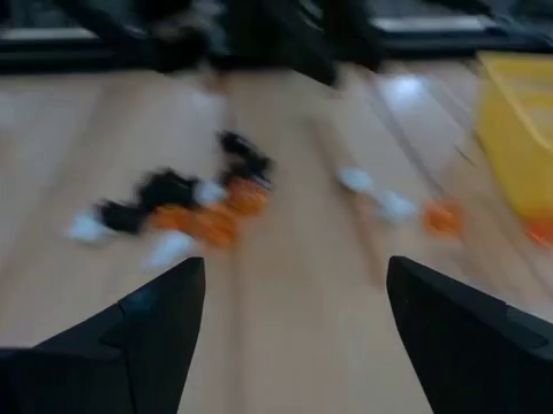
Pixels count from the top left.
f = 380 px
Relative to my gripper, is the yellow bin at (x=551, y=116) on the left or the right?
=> That's right.
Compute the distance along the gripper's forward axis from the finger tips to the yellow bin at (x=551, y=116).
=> 22.9 cm forward.
